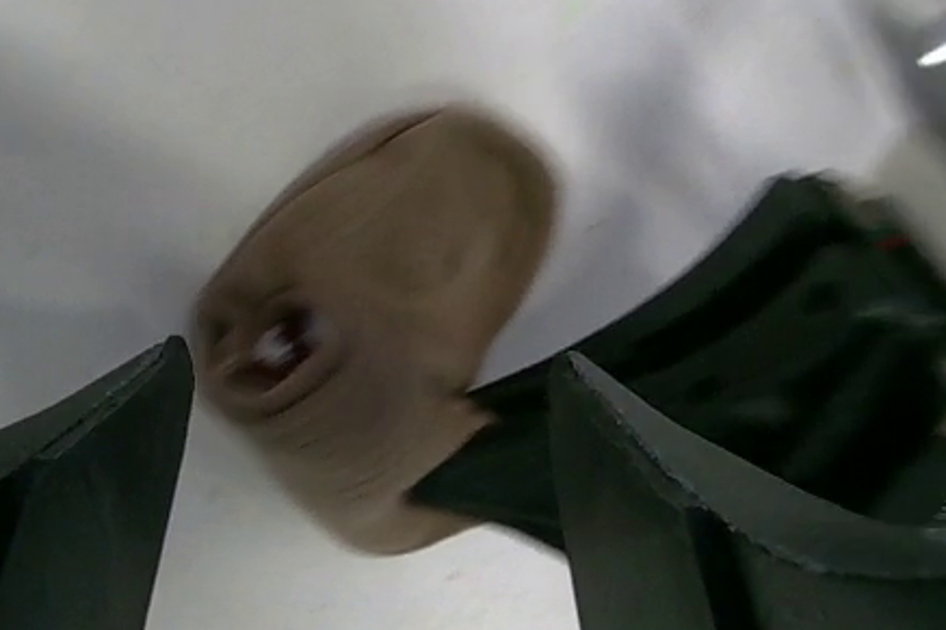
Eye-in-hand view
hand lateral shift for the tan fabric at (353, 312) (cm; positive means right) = -0.6
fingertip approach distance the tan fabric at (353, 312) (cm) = 4.0
